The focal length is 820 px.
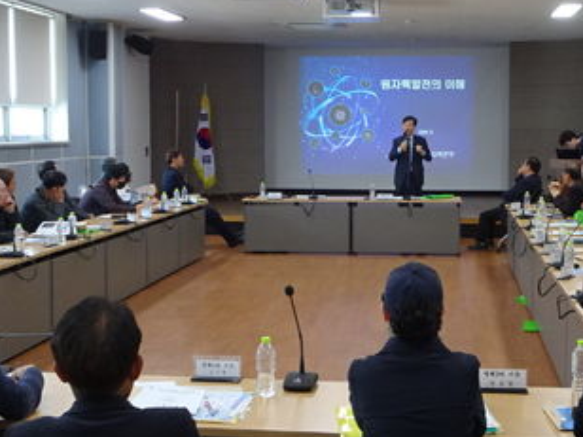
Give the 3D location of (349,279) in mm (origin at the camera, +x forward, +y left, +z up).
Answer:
(8300, -592, -604)

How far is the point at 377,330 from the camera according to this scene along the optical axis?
6.17 metres

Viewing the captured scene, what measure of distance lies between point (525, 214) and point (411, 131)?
225 cm

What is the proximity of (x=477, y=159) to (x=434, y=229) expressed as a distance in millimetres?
4075

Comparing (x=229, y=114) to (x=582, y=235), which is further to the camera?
(x=229, y=114)

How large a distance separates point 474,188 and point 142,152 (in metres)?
5.41

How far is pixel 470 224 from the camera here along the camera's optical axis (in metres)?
11.4

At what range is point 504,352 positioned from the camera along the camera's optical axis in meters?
5.55

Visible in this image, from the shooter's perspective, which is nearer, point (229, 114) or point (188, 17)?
point (188, 17)

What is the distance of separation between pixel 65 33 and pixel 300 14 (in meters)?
3.24

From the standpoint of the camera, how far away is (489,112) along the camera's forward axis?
43.7ft

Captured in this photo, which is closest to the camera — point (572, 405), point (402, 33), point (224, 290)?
point (572, 405)

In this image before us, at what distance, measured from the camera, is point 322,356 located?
547 cm

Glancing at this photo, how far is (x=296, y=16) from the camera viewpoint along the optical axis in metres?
10.5

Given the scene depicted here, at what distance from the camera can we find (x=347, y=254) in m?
9.87

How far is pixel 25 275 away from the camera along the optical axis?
18.4 feet

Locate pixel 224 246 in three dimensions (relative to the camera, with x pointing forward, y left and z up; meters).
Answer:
(10.85, 0.86, -0.36)

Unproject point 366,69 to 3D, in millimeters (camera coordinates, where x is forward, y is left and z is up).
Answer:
(13444, -1246, 2471)

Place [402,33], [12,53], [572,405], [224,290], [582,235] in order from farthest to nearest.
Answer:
[402,33]
[12,53]
[224,290]
[582,235]
[572,405]

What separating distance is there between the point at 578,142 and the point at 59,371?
10.1m

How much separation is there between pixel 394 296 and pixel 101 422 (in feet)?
2.45

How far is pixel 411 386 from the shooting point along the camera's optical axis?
2017 millimetres

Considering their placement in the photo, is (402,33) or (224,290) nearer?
(224,290)
